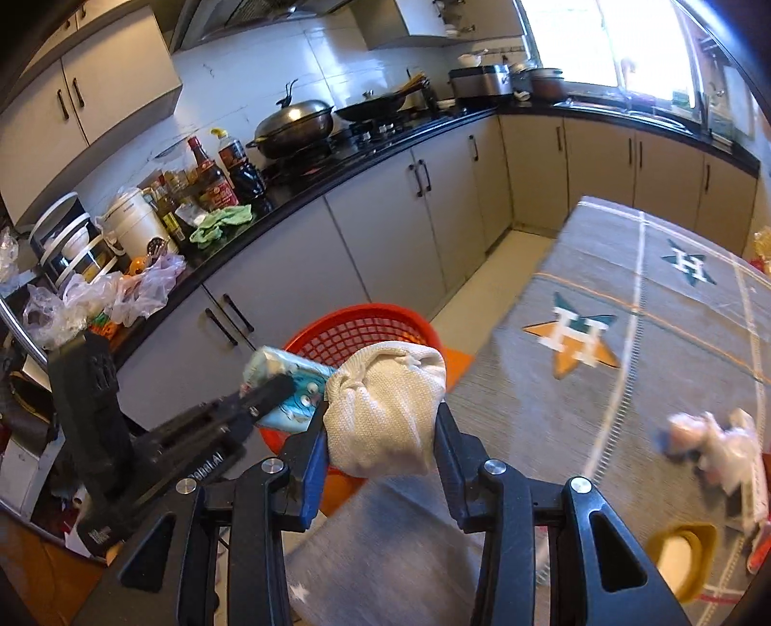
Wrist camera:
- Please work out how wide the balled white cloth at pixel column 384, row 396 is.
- ~0.039m
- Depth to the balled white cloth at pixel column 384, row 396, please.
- ~0.106m
